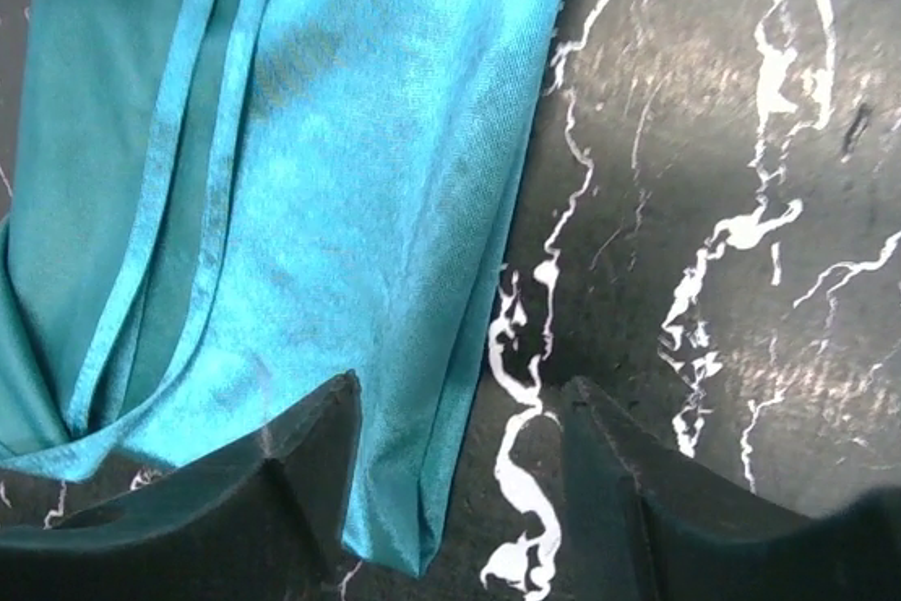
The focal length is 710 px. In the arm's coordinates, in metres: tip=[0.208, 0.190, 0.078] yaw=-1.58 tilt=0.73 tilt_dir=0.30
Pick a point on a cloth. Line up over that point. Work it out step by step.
Cloth: pixel (286, 57)
Where the gripper would land: (522, 328)
Offset right in the image ~ -0.069 m
Offset up in the image ~ 0.080 m
Image right, in the arm's axes = (cos(yaw), sin(yaw)) = (cos(-1.58), sin(-1.58)) = (-0.009, -1.000)
Image up, in the arm's axes = (-sin(yaw), cos(yaw)) = (1.000, -0.009)
Move = offset right * image right + offset up * image up = -0.069 * (-0.009, -1.000) + 0.080 * (1.000, -0.009) = (0.081, 0.068) m
Target = tip + move = (0.208, 0.190) + (0.081, 0.068) = (0.289, 0.258) m
Distance to move = sqrt(0.081**2 + 0.068**2) = 0.106 m
Lined up before moving (within 0.02 m)? 0.106 >= 0.02, so no
